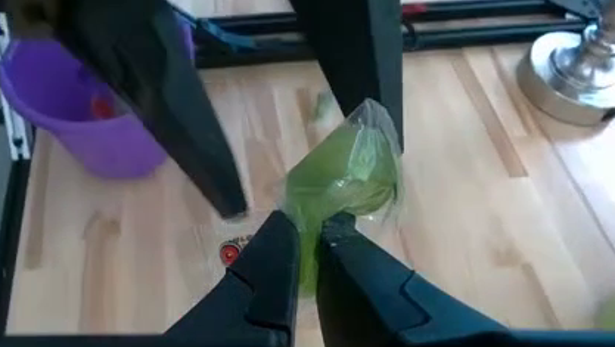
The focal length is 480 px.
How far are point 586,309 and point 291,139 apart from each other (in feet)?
1.086

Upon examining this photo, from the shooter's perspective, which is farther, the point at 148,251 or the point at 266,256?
the point at 148,251

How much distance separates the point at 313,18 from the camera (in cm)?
15.2

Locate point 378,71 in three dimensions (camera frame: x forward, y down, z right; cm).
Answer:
(13.2, -2.8, 1.9)

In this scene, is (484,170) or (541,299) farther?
(484,170)

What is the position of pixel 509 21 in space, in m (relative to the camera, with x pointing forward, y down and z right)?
(0.681, -0.211, 0.279)

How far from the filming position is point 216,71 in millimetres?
587

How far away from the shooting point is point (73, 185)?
0.482 m

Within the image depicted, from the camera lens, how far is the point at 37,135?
0.510 m

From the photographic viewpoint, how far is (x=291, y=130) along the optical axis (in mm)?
549

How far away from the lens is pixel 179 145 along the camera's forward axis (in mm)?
110

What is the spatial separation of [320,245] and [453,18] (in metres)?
0.649

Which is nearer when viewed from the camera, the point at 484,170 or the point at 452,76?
the point at 484,170

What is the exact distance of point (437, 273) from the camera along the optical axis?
0.474m

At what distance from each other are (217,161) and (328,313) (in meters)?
0.043

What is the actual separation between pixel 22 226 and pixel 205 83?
256mm

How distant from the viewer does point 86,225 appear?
0.461 meters
